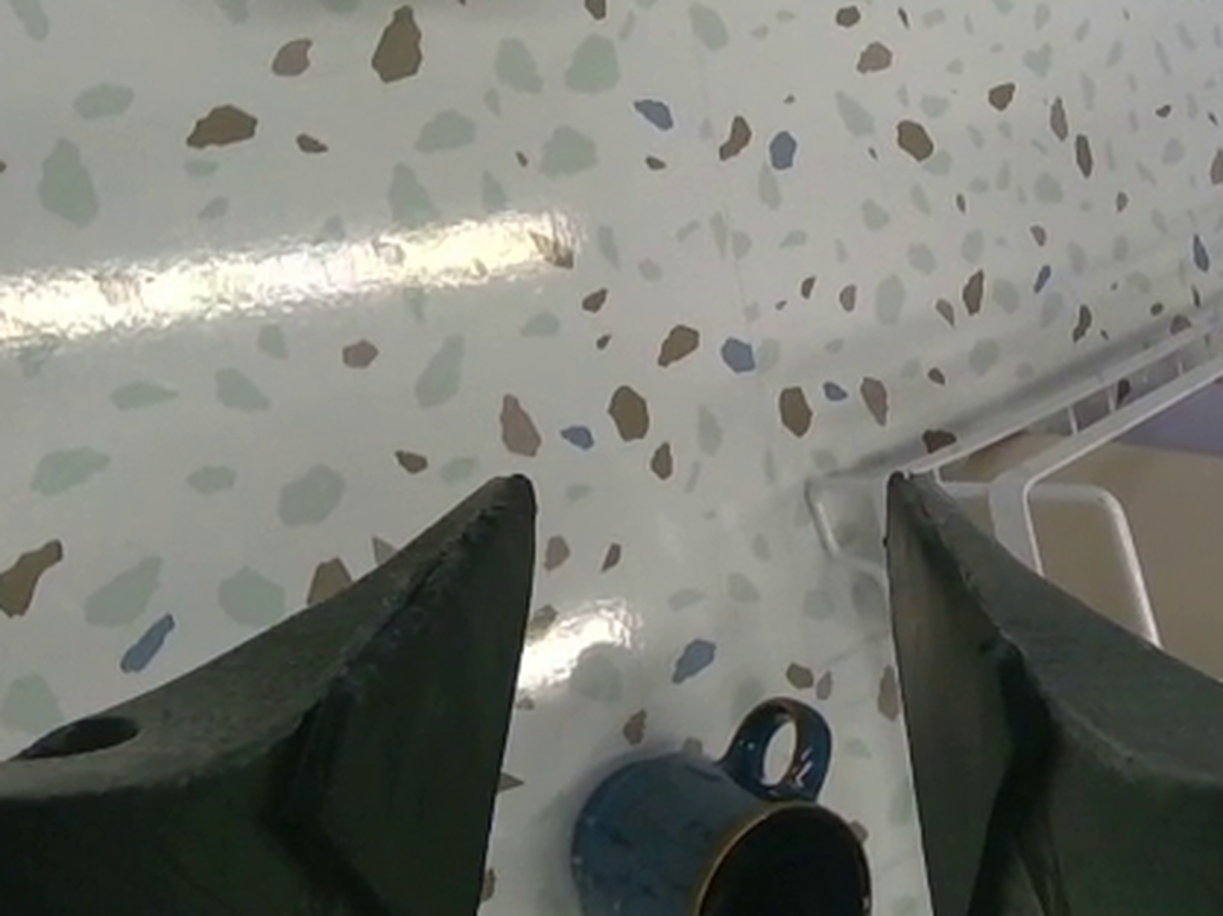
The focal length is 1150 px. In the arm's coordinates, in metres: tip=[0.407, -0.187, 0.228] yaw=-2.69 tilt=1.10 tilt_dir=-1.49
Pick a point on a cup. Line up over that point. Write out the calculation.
Cup: pixel (703, 885)
Spot straight below the gripper: (293, 472)
Offset right in the image ~ 0.089 m
Offset up in the image ~ -0.107 m
Image right, in the arm's axes = (cos(yaw), sin(yaw)) = (cos(-2.69), sin(-2.69)) = (-0.900, -0.436)
Image up, in the arm's axes = (-sin(yaw), cos(yaw)) = (0.436, -0.900)
Move = offset right * image right + offset up * image up = 0.089 * (-0.900, -0.436) + (-0.107) * (0.436, -0.900) = (-0.127, 0.057) m
Target = tip + move = (0.407, -0.187) + (-0.127, 0.057) = (0.280, -0.130) m
Length of the move = sqrt((-0.127)**2 + 0.057**2) = 0.139 m
Lined up already (within 0.02 m)? 0.139 >= 0.02, so no
